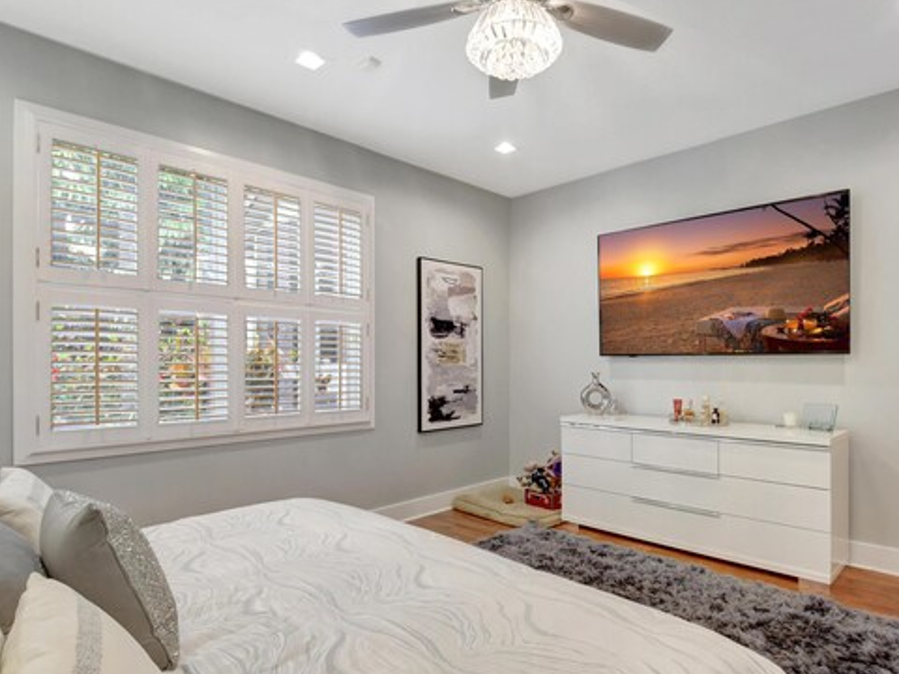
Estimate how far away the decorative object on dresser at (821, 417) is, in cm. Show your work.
Edge pixels: (800, 417), (837, 417)
Actual size ≈ 22.3 cm
Size in the image = 837 − 800 = 37 px
Focal length ≈ 530 px
Distance from the camera = focal length × actual size ÷ size in the image = 530 × 22.3 ÷ 37 = 319.4 cm
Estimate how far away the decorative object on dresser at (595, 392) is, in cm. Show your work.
Edge pixels: (596, 372), (596, 413)
Actual size ≈ 33.9 cm
Size in the image = 413 − 372 = 41 px
Distance from the camera = focal length × actual size ÷ size in the image = 530 × 33.9 ÷ 41 = 438.2 cm
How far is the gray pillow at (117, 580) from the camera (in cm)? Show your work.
Edge pixels: (42, 516), (179, 628)
Actual size ≈ 35.5 cm
Size in the image = √((179 − 42)² + (628 − 516)²) = 177 px
Distance from the camera = focal length × actual size ÷ size in the image = 530 × 35.5 ÷ 177 = 106.3 cm
